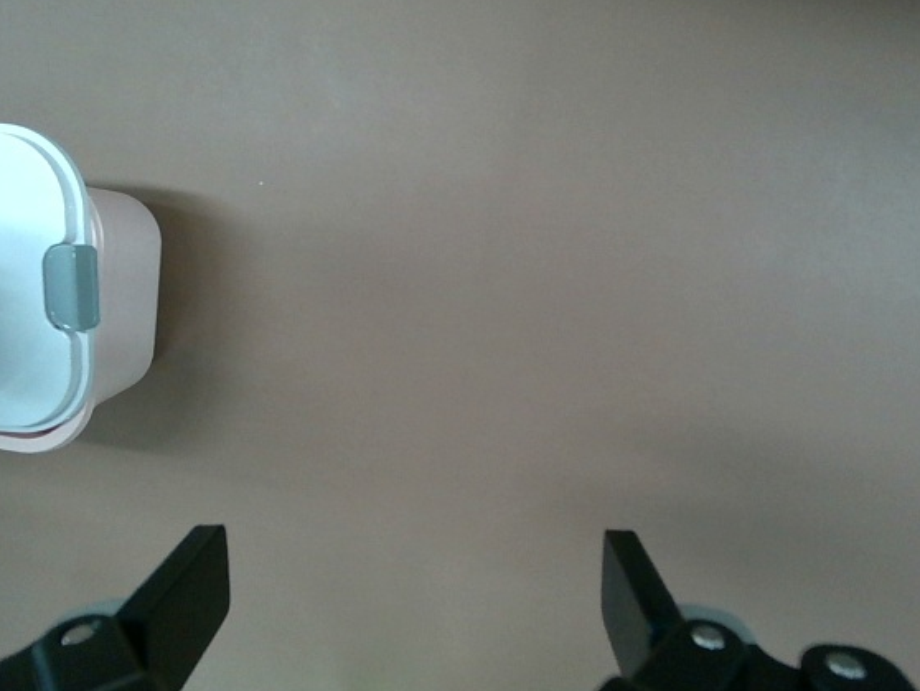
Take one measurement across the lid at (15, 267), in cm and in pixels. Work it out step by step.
Actual span ~ 23.3 cm
Edge pixels: (15, 127), (15, 431)
Span in pixels = 431 - 127 = 304 px
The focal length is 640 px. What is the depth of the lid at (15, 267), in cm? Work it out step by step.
Depth = focal length * actual span / span in pixels = 640 * 23.3 / 304 = 49.1 cm
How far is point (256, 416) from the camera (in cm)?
65.3
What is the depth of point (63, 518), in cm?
69.0
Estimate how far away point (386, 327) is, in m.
0.63
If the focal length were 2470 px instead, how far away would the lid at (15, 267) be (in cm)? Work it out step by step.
Depth = focal length * actual span / span in pixels = 2470 * 23.3 / 304 = 189.3 cm
